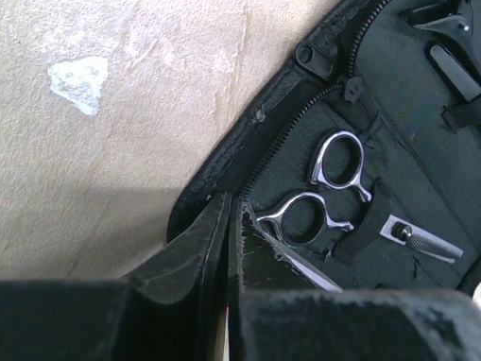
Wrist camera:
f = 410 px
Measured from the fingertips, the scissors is 0.049 m away.
